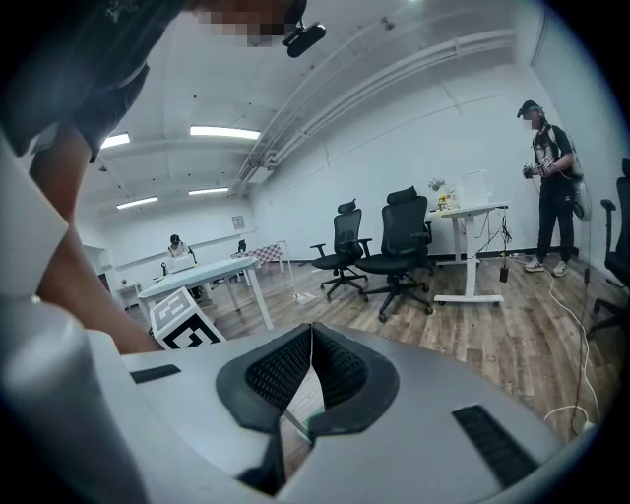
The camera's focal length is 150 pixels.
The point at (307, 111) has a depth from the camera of 2.45 metres.
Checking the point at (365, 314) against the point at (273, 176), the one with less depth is the point at (365, 314).
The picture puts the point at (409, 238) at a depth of 1.27 metres.
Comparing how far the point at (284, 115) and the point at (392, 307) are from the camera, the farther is the point at (284, 115).
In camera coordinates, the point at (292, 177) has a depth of 3.68 metres.
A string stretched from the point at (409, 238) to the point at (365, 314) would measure 0.82 metres.
